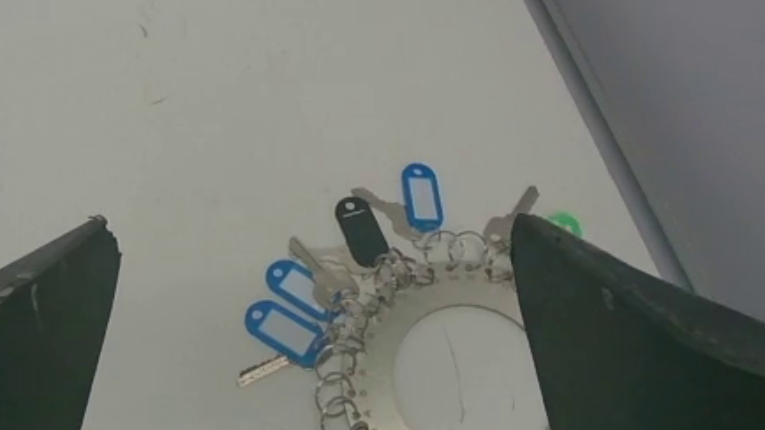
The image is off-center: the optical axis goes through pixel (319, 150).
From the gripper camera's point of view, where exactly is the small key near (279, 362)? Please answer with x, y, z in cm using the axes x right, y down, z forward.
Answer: (-2.1, 11.2, 36.3)
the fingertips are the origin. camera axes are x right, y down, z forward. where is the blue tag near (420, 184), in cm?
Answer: (6.4, 0.3, 27.7)
